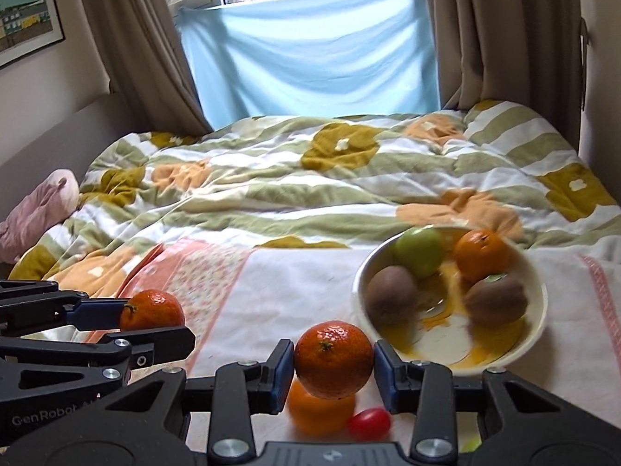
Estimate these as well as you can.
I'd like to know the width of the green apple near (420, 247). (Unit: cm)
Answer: roughly 5.3 centimetres
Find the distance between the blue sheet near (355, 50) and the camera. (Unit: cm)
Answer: roughly 129.5 centimetres
